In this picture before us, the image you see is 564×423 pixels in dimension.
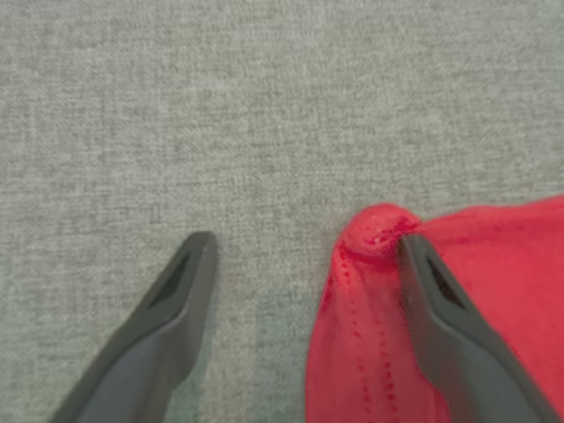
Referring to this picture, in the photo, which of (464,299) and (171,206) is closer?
(464,299)

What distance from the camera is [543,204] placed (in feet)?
0.34

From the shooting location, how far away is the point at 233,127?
0.354 feet

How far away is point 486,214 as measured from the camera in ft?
0.34

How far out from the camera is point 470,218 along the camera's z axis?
0.10 metres

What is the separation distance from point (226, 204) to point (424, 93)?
2.21 inches

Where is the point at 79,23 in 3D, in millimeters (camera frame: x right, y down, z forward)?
(-52, -48, 117)

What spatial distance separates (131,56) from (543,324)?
0.11 m

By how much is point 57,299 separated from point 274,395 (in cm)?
5.0

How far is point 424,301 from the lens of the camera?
82 mm

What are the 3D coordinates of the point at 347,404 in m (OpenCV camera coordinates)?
(0.013, 0.039, 0.089)

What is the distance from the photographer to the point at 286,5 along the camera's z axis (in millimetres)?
120

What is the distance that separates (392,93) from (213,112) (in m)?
0.04

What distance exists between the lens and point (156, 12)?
0.389 feet

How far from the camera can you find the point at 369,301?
96mm

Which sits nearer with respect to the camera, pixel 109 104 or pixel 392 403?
pixel 392 403

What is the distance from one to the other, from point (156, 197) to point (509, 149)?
0.275 ft

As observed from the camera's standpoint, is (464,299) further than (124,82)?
No

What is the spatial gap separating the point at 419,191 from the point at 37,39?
102mm

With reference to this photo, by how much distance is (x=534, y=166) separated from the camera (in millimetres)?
107

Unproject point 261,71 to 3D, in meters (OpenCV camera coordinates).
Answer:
(-0.005, -0.035, 0.113)
